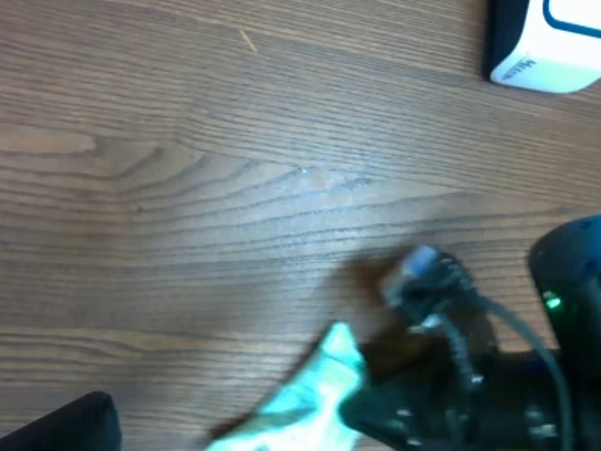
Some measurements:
Of the pair point (389, 12) and point (569, 321), the one farther out is point (389, 12).
The distance between the lens and point (441, 207) is 380 millimeters.
The camera's distance to point (331, 295) comes out to 363 millimeters.
The camera is separated from point (427, 150) by 380 millimeters.
